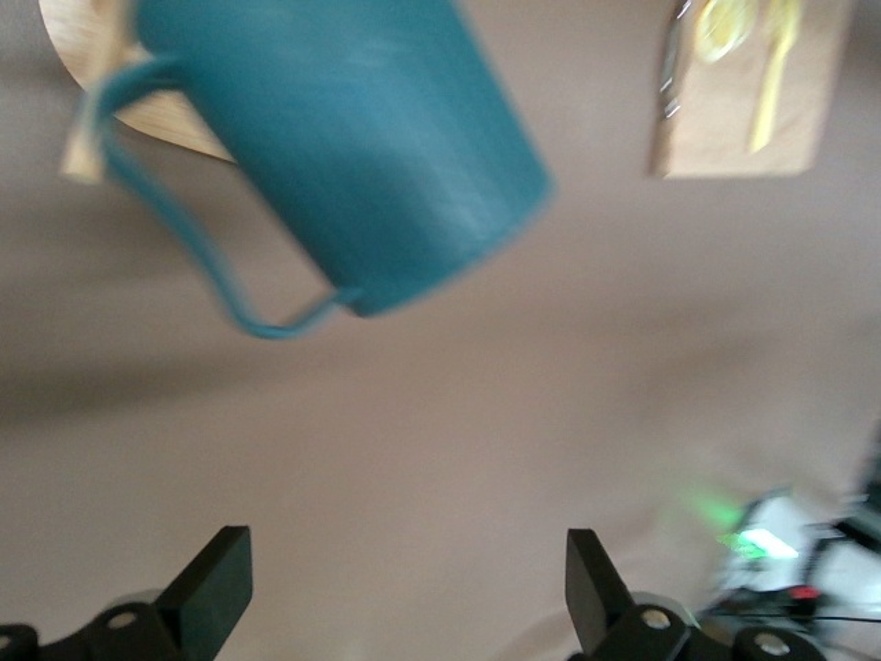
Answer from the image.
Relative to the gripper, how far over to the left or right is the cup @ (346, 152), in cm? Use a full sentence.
Lining my fingers up with the cup @ (346, 152) takes a sideways move of 2.0 cm left.
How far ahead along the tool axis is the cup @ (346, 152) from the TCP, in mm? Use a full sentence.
Only counting the approach direction, the cup @ (346, 152) is forward of the fingertip plane by 12 mm.
